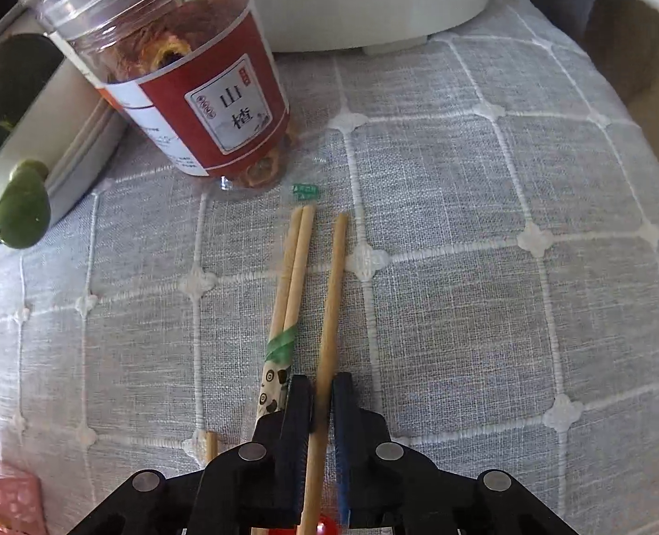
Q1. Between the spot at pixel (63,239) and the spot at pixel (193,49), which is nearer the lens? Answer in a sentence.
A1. Checking the spot at pixel (193,49) against the spot at pixel (63,239), the one with less depth is the spot at pixel (193,49).

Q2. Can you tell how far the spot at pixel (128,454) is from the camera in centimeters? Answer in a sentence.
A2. The camera depth at the spot at pixel (128,454) is 11.7 centimeters.

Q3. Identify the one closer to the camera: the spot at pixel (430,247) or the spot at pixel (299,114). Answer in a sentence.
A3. Of the spot at pixel (430,247) and the spot at pixel (299,114), the shallower in depth is the spot at pixel (430,247).

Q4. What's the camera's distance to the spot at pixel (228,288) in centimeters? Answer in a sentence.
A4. The estimated depth of the spot at pixel (228,288) from the camera is 13.4 centimeters.

